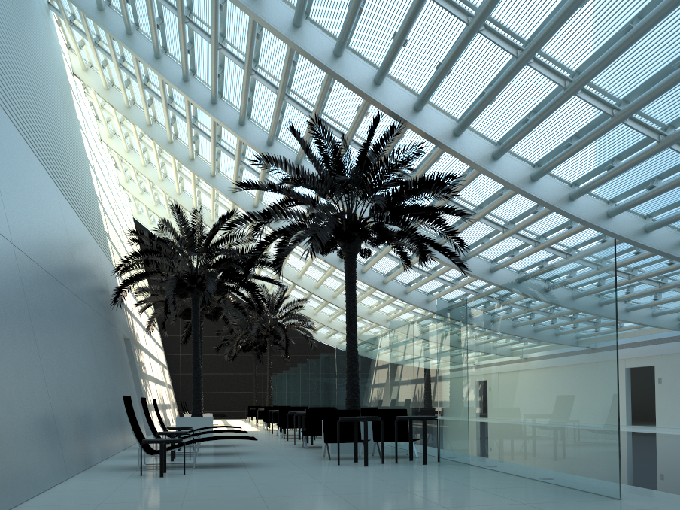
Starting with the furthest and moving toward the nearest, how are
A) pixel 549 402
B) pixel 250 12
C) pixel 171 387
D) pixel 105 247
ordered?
1. pixel 171 387
2. pixel 105 247
3. pixel 250 12
4. pixel 549 402

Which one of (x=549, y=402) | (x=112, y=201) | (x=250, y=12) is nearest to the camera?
(x=549, y=402)

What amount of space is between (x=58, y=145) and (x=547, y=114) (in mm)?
11184

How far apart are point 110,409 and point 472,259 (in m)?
11.6

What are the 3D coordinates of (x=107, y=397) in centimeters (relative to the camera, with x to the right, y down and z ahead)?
(-499, 302, 1376)

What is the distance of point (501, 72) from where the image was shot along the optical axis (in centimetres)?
1260

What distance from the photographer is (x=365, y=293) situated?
29.0m

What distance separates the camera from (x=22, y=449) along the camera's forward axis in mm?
6934

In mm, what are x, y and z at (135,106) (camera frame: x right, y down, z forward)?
(-7524, -5314, 25696)

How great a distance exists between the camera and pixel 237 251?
18.5m

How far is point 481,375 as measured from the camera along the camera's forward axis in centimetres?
979

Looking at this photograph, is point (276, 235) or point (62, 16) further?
point (62, 16)

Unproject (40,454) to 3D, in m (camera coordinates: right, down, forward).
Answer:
(-3.60, 2.37, 7.60)

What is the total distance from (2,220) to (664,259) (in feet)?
49.5

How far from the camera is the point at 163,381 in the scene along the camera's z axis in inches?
1330

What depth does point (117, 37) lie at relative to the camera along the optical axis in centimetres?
1973

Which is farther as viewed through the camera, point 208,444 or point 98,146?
point 98,146

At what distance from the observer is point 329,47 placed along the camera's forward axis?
46.5 ft

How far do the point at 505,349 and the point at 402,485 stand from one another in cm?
260

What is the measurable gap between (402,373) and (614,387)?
6.73m

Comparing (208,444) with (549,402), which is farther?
(208,444)

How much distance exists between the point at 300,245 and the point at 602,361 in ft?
64.0

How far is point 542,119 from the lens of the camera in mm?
12487
